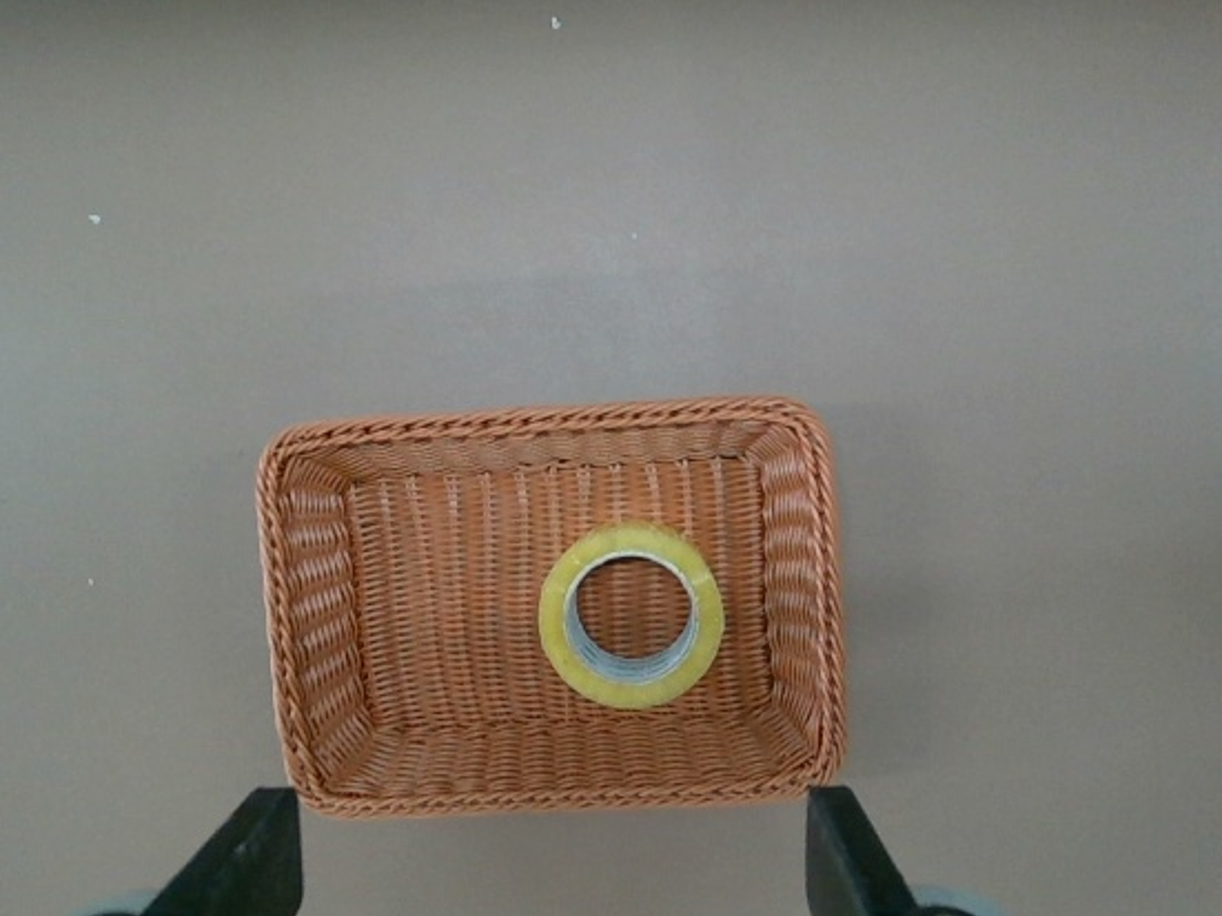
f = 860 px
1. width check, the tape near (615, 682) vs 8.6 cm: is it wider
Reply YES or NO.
YES
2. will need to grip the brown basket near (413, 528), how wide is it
Approximately 23.8 cm
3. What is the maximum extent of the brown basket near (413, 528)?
Approximately 33.9 cm
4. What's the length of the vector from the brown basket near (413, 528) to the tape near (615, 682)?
Approximately 16.7 cm
